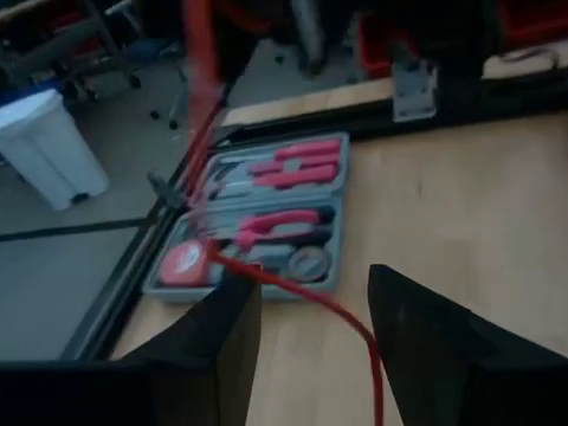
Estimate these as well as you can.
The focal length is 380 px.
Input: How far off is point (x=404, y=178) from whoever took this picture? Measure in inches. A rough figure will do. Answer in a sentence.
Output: Relative to the camera, point (x=404, y=178) sits at a depth of 18 inches.
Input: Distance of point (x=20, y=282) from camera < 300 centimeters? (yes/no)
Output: yes
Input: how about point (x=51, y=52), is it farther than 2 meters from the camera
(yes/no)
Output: yes
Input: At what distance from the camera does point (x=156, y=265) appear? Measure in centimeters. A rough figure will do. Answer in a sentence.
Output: The distance between the lens and point (x=156, y=265) is 42 centimeters.
